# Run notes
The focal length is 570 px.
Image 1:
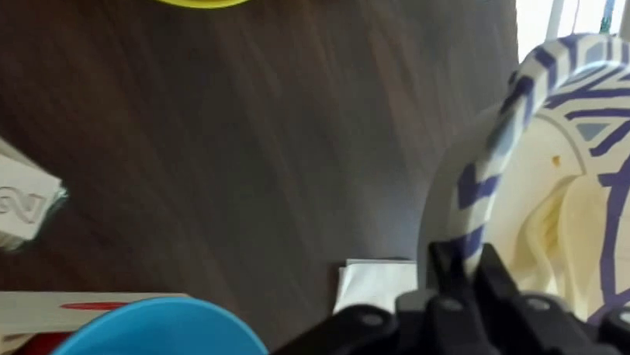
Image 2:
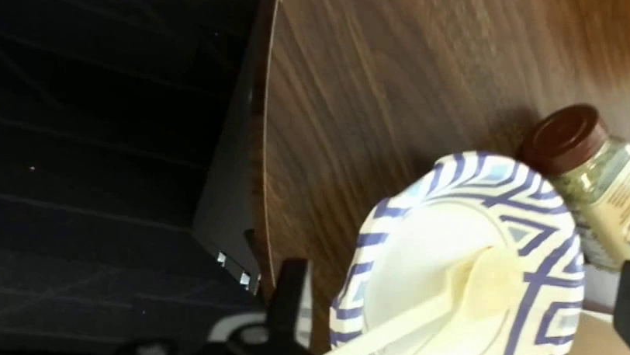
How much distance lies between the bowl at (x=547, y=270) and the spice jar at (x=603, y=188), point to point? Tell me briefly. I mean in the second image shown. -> As the crow flies, the bowl at (x=547, y=270) to the spice jar at (x=603, y=188) is 61mm.
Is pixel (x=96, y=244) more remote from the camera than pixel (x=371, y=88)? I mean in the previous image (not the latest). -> no
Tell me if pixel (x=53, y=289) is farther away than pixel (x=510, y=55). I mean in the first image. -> no
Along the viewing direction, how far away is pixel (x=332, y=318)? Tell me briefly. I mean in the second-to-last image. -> Looking through the camera, pixel (x=332, y=318) is about 118mm away.
